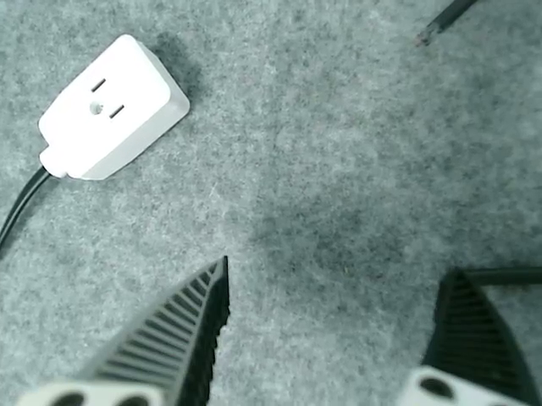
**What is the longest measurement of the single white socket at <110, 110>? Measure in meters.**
The physical length of the single white socket at <110, 110> comes to roughly 0.048 m.

